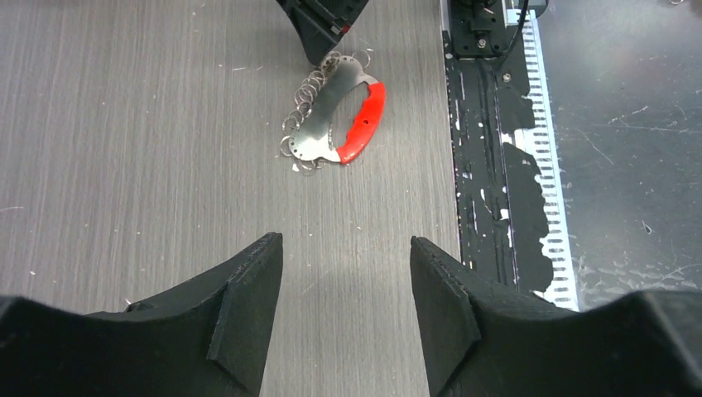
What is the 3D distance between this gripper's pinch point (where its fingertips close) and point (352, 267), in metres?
0.27

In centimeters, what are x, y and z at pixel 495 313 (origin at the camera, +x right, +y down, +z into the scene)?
(2.8, 2.2, 6.9)

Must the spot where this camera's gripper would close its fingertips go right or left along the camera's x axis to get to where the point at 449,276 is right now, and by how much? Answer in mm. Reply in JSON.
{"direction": "right", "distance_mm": 29}

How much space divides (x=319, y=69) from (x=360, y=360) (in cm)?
35.3

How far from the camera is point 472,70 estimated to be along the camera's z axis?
459mm

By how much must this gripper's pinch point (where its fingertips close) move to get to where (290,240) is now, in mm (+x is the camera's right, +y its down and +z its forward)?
(-67, 28, 264)

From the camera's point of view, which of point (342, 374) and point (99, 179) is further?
point (99, 179)

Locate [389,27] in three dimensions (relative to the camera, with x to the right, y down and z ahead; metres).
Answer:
(0.051, -0.229, 0.472)

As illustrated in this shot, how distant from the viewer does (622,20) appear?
0.47m

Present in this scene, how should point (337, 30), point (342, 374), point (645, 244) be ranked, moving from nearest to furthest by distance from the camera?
point (337, 30) < point (342, 374) < point (645, 244)

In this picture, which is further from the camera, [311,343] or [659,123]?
[659,123]

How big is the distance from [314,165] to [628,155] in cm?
38.4

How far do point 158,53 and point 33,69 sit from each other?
160 mm

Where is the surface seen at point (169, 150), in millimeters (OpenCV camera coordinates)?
(-222, -61, 435)

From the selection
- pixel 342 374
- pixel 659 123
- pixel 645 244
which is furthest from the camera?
pixel 659 123

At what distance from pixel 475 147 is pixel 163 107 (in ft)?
1.28

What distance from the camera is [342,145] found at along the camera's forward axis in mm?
437

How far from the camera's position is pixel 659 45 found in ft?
1.53

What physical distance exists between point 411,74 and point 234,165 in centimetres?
25.0

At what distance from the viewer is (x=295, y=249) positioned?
412mm

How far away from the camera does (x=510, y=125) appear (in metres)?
0.44

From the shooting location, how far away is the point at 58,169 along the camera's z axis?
429 millimetres

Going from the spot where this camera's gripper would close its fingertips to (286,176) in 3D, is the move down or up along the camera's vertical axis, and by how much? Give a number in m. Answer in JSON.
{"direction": "up", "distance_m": 0.047}

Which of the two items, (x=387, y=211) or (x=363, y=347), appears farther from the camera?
(x=387, y=211)

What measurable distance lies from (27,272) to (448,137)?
1.691 ft

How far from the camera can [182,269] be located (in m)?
0.41

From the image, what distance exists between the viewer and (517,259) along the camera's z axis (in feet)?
1.34
